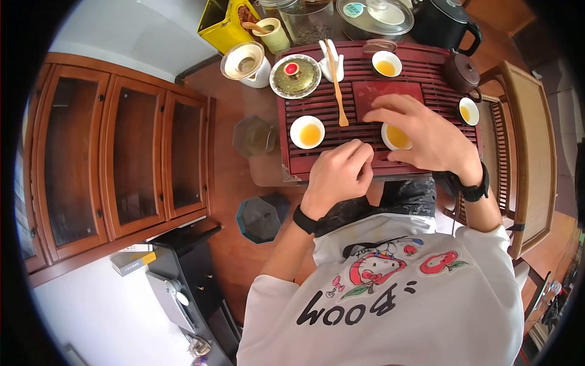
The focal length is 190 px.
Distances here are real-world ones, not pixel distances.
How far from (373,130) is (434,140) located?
143mm

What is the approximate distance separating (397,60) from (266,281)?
480 mm

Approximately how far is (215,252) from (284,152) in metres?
1.191

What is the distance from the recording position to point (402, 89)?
28.8 centimetres

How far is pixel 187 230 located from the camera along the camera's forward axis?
4.229 ft

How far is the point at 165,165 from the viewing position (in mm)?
791

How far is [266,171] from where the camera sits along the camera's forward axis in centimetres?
40.7

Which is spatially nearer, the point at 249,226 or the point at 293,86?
the point at 293,86

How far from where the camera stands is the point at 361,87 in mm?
303

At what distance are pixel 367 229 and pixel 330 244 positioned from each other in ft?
0.354

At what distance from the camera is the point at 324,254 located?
0.500 m

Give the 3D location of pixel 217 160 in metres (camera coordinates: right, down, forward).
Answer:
(-0.577, -0.173, 1.179)

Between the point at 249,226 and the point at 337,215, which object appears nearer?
the point at 337,215

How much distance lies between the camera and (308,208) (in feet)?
1.060

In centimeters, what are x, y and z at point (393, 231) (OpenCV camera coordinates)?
(22.4, 11.2, 41.9)

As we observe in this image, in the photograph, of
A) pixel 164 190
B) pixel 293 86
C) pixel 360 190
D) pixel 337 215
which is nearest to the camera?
pixel 293 86

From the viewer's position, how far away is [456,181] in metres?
0.213

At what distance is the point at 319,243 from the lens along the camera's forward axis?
0.522m

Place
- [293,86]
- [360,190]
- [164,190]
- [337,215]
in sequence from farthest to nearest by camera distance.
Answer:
1. [164,190]
2. [337,215]
3. [360,190]
4. [293,86]

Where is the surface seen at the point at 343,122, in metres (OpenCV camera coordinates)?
(0.071, -0.112, 0.312)

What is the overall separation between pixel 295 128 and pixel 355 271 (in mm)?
273

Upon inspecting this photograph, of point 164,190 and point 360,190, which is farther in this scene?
point 164,190

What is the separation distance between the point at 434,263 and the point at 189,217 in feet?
3.946
